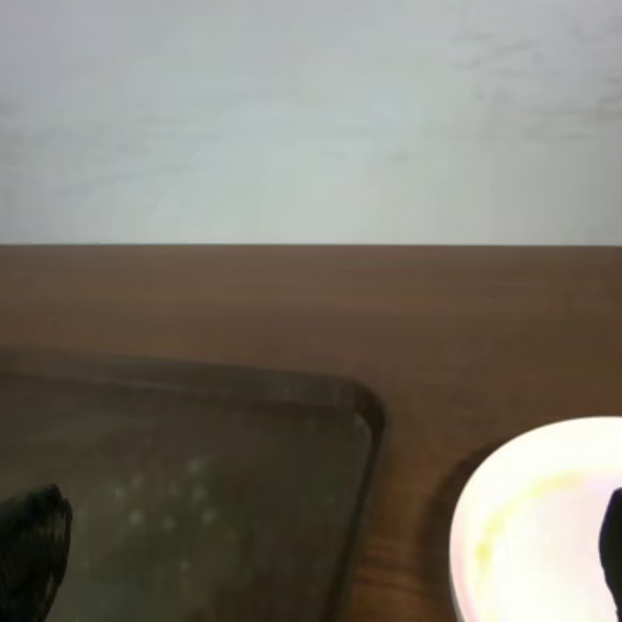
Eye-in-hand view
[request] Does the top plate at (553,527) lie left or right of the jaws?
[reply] right
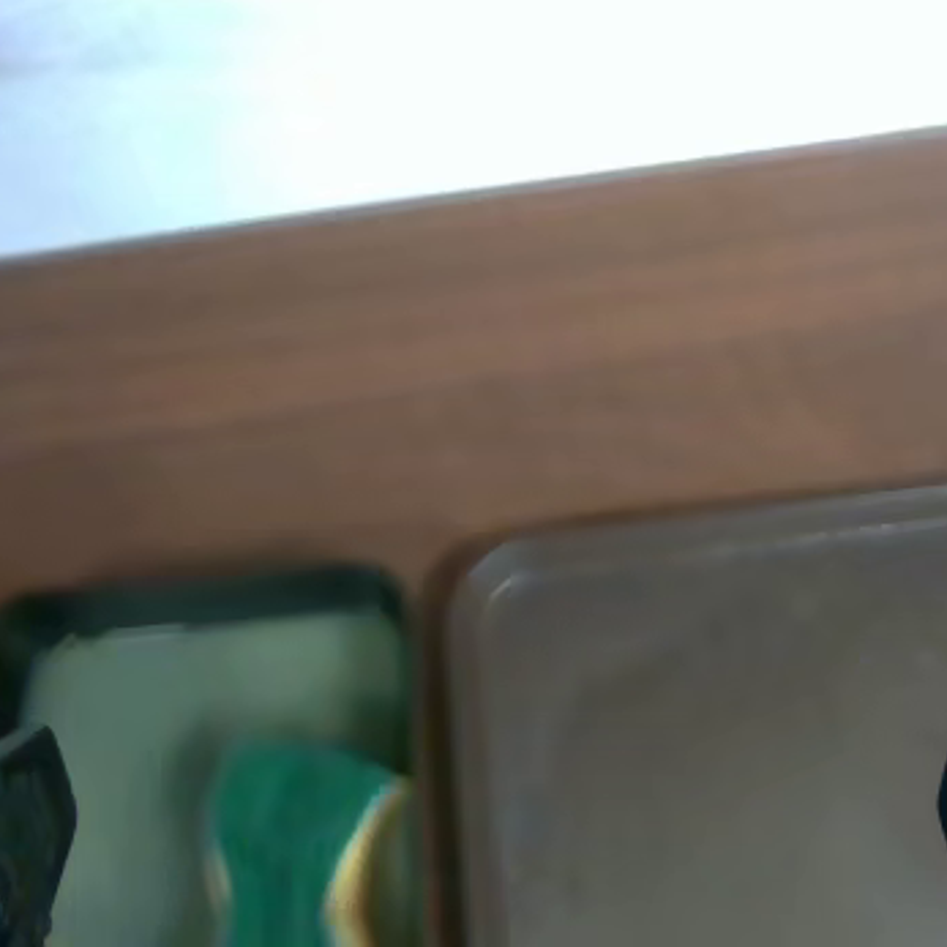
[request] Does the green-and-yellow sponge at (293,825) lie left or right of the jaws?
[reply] left
